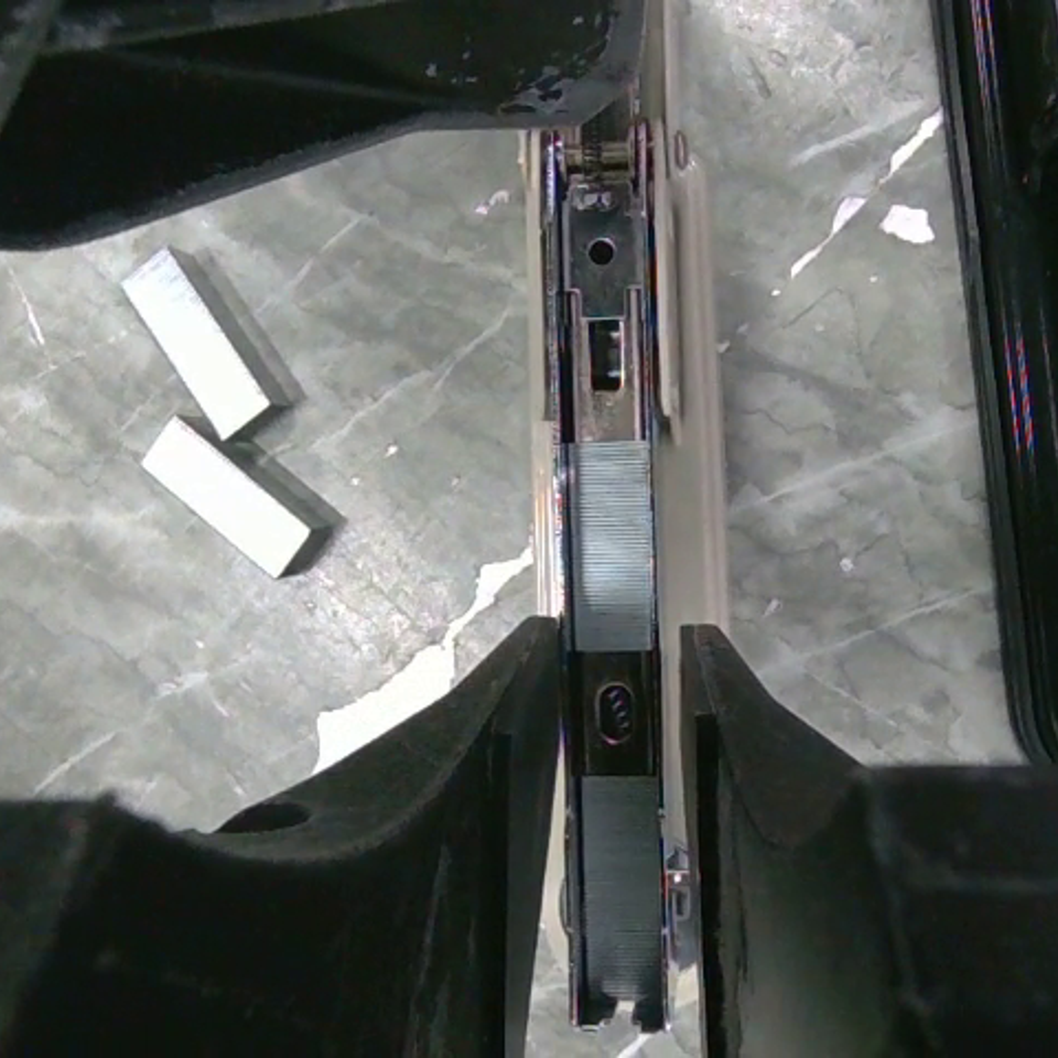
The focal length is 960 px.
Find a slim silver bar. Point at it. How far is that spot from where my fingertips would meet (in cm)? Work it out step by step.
Where the fingertips would meet: pixel (621, 645), depth ≈ 14.9 cm
Slim silver bar: pixel (177, 303), depth ≈ 17.5 cm
Forward = object depth - fingertip depth = 17.5 - 14.9 = 2.6 cm
Right of the fingertips ≈ -8.3 cm
Down from the fingertips ≈ -5.9 cm
Straight-line distance = sqrt(forward^2 + right^2 + down^2) = sqrt(2.6^2 + (-8.3)^2 + (-5.9)^2) = 10.5 cm
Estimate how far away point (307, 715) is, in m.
0.185
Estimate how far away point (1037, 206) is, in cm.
15.1
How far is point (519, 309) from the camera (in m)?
0.175
